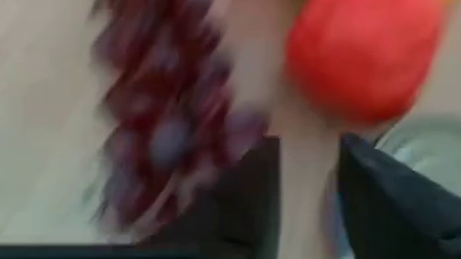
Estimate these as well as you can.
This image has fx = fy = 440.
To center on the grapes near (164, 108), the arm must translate left.
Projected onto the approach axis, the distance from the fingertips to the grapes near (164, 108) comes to 0.052 metres.
